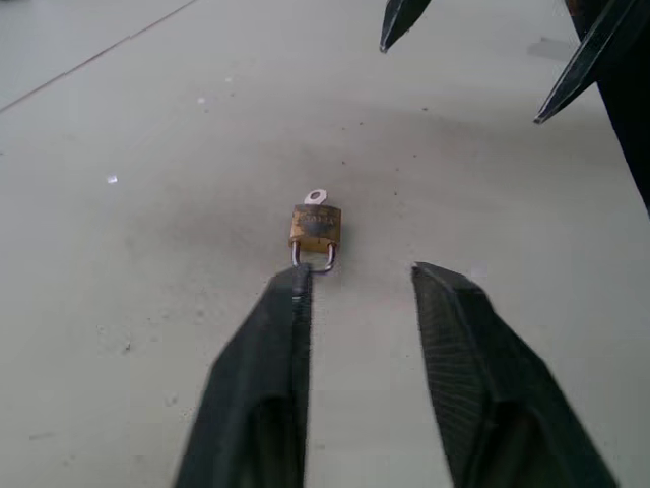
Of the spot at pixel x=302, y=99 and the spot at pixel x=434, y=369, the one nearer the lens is the spot at pixel x=434, y=369.
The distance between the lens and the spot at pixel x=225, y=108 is 26.2 centimetres.
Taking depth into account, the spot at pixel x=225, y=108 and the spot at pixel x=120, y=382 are 18.6 centimetres apart.
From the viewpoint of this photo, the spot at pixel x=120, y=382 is 13.7 centimetres away.
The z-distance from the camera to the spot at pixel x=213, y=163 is 22.2 centimetres.
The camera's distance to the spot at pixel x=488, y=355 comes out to 6.5 centimetres.
